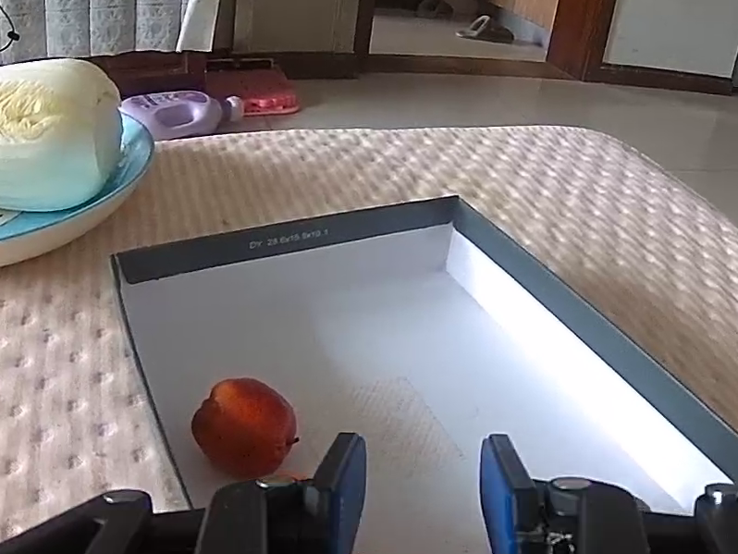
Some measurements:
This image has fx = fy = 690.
Prompt: What's the minimum gripper opening that fits around the red fruit at <242, 425>?
(A) 6.4 centimeters (B) 1.6 centimeters (C) 0.8 centimeters (D) 3.2 centimeters
Response: D

Prompt: Nearer to camera: the cabbage, or the red fruit at <242, 425>?
(A) the cabbage (B) the red fruit
Response: B

